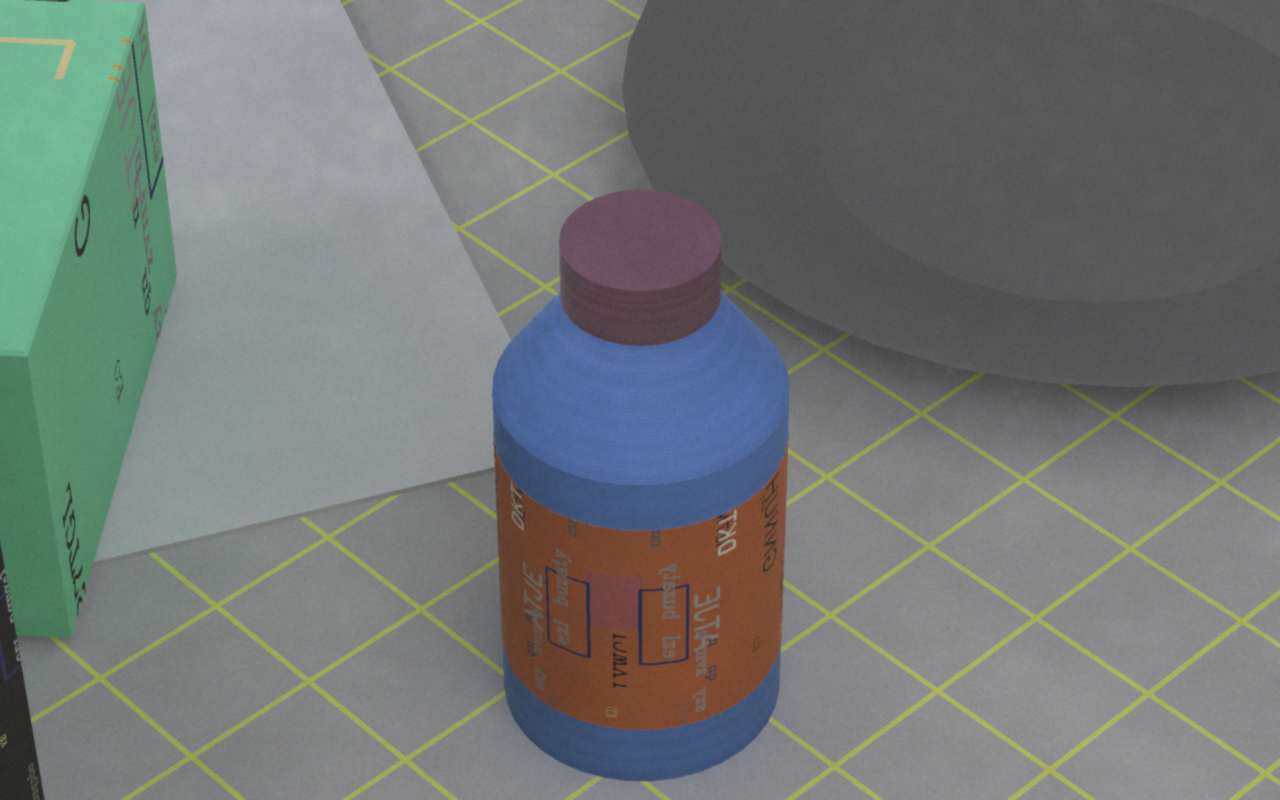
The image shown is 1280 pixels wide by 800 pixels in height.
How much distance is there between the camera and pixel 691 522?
64.5 centimetres

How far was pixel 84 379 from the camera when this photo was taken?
2.349ft

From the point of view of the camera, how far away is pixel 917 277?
0.80 metres

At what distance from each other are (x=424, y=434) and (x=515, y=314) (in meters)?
0.05

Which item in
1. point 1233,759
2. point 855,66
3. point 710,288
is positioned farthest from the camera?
point 855,66

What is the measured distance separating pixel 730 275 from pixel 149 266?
0.447ft

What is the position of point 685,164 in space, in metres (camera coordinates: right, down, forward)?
(0.011, -0.056, 0.815)

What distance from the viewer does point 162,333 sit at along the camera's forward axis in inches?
31.19

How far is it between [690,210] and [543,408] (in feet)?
0.15

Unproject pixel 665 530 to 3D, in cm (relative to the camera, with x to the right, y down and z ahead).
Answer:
(0.5, 2.4, 64.4)

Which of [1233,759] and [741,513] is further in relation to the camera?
[1233,759]

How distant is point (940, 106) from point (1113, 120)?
43 mm

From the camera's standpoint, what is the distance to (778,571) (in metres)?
0.68

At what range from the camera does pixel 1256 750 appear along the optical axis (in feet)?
2.28

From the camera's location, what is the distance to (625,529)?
0.64m

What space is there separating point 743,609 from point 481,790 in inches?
2.62

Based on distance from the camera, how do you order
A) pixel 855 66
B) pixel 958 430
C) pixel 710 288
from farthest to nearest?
pixel 855 66
pixel 958 430
pixel 710 288

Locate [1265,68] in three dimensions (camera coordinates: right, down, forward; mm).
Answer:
(157, -83, 865)

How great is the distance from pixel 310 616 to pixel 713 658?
0.10 metres

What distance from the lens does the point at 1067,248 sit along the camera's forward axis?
81.1cm

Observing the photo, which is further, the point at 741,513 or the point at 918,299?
the point at 918,299

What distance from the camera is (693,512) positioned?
0.64m
